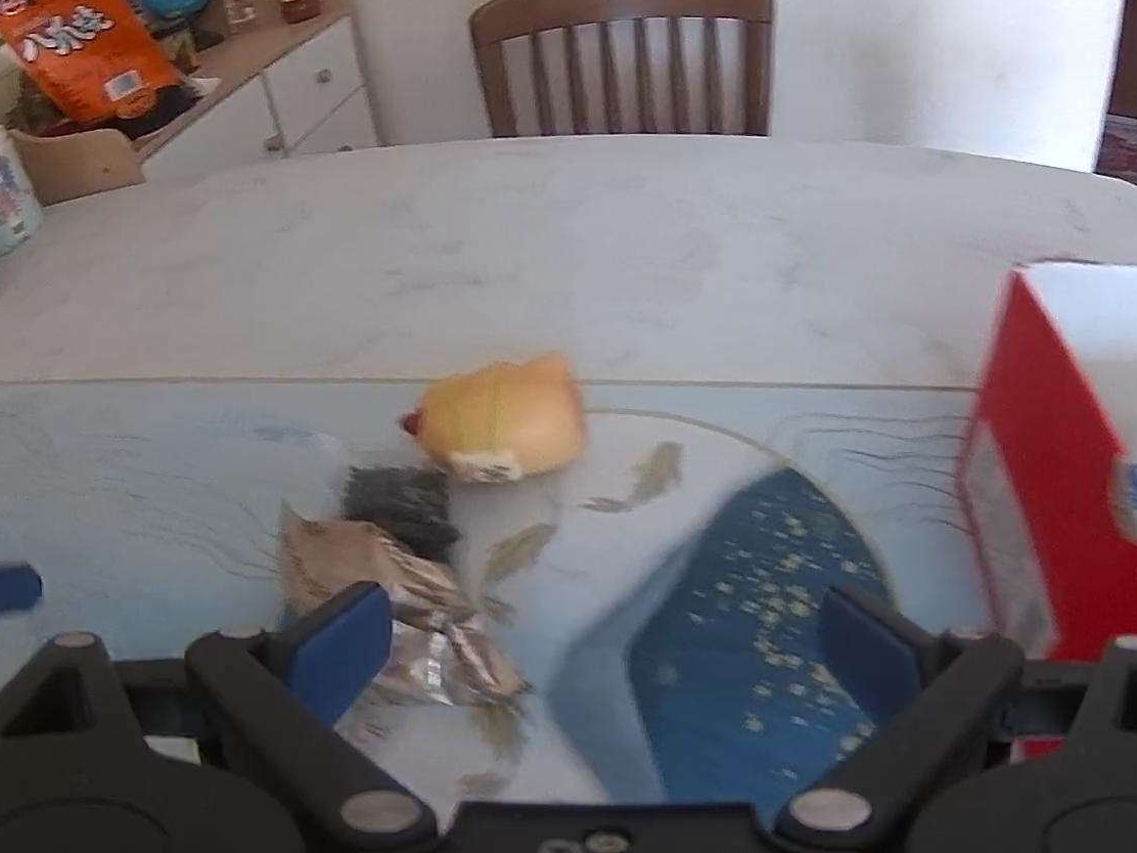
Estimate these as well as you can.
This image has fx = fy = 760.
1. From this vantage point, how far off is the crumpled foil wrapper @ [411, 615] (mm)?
The crumpled foil wrapper @ [411, 615] sits about 238 millimeters away.
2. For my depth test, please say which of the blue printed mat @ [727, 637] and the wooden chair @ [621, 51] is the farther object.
The wooden chair is the farther one.
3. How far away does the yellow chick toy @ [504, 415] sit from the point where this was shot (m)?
About 0.300 meters from the camera.
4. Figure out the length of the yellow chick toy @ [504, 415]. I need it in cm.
It's 6.9 centimeters long.
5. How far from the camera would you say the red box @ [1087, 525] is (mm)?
Depth: 187 millimeters.
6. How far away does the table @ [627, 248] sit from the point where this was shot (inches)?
Maybe 18.1 inches.
